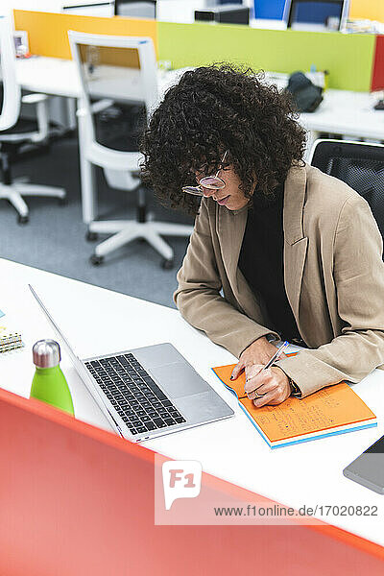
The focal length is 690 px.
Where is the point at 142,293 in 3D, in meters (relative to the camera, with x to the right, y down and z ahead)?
(-0.22, 0.02, 3.03)

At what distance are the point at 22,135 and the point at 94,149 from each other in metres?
0.64

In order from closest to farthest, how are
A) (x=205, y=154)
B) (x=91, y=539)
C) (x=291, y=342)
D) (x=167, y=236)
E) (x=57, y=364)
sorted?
(x=91, y=539) < (x=57, y=364) < (x=205, y=154) < (x=291, y=342) < (x=167, y=236)

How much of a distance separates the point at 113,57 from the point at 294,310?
1.97 meters

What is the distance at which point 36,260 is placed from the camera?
3357 mm

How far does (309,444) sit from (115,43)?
2283mm

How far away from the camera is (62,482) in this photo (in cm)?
73

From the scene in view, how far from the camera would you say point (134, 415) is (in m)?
1.12

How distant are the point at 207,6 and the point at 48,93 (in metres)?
3.54

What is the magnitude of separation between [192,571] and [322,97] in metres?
2.76

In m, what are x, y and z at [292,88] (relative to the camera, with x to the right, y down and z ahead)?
(0.45, -0.90, 3.10)

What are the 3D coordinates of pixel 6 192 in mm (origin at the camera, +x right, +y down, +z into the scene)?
(-1064, -547, 3928)

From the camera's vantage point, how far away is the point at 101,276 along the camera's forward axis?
3201 millimetres

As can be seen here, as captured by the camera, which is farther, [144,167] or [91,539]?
[144,167]

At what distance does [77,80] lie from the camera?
3752mm

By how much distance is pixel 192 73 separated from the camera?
1.25 m

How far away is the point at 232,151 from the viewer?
121 cm

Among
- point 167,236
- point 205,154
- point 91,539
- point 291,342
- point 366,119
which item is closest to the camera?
point 91,539

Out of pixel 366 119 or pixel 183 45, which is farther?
pixel 183 45

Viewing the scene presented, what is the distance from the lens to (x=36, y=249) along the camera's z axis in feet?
11.4

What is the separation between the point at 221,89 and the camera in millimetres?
1212

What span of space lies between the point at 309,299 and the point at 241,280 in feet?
0.57

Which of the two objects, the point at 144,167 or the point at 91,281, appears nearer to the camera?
the point at 144,167
